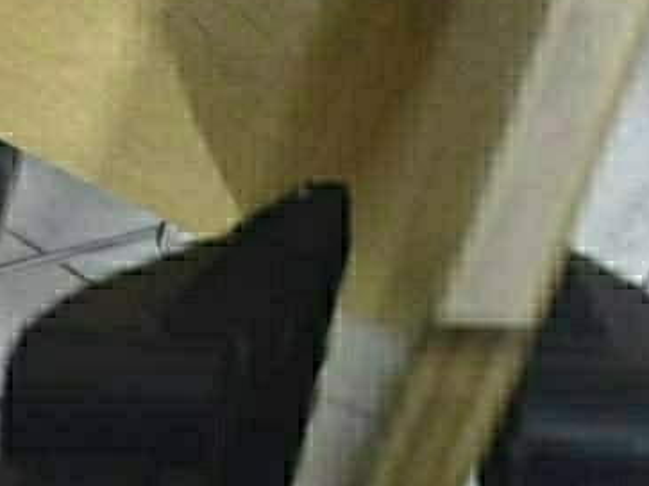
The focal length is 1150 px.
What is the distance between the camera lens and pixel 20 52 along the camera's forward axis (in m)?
0.543

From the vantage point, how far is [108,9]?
1.671 feet

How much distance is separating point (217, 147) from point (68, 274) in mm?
711

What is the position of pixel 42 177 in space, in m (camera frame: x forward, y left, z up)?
(1.139, 0.278, 0.064)

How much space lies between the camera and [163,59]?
19.88 inches

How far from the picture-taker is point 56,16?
52.5 cm

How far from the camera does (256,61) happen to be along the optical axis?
1.576 feet

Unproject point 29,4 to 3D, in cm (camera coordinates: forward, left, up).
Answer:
(52.9, 13.6, 11.0)

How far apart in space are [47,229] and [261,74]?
0.730 meters

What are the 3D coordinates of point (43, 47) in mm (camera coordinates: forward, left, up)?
(535, 131, 91)

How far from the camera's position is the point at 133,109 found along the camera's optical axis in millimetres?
524

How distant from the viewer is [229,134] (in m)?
0.503

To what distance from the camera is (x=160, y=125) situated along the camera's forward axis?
0.520 metres

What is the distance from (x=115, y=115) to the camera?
1.740 feet
